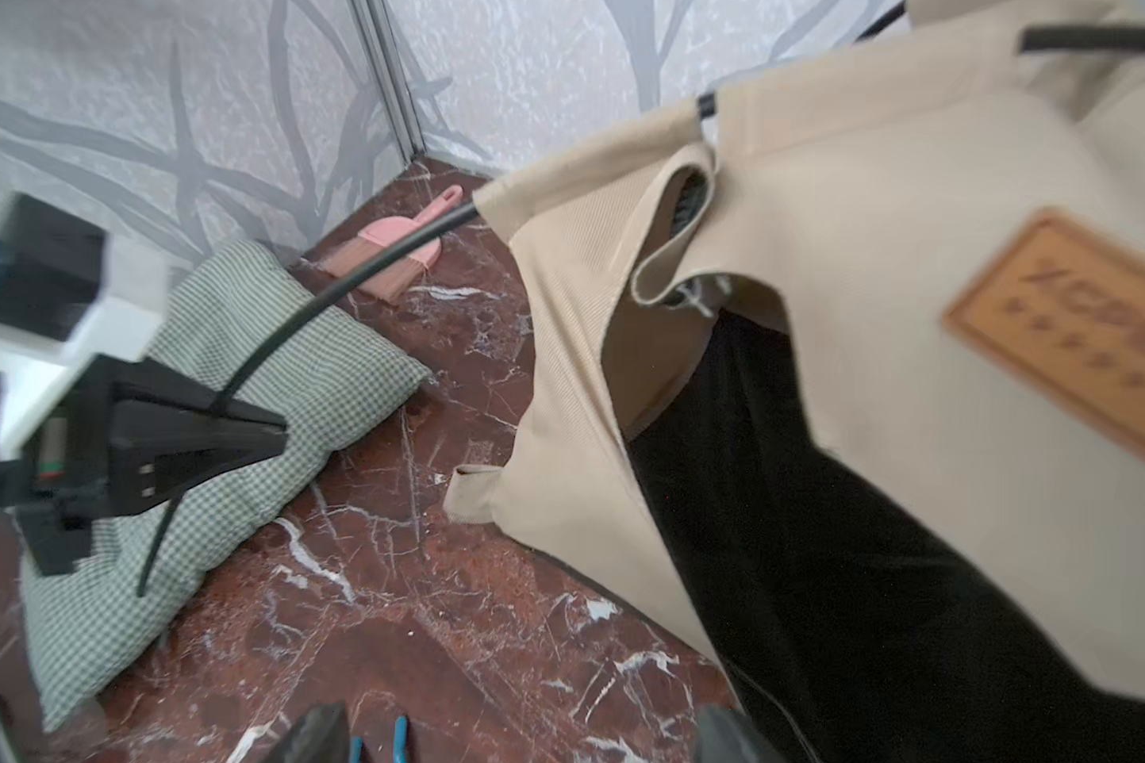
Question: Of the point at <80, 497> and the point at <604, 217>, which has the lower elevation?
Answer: The point at <80, 497>

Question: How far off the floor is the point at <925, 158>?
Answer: 31.7 cm

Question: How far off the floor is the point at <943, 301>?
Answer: 30.9 cm

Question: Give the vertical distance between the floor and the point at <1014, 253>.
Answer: 31.6 cm

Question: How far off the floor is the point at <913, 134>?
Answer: 31.7 cm

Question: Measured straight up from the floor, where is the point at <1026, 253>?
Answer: 31.6 cm

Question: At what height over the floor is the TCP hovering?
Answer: 29.2 cm

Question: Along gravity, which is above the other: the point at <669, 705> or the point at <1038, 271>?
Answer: The point at <1038, 271>

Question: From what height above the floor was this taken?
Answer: 39.7 cm

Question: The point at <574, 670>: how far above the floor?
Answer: 0.0 cm

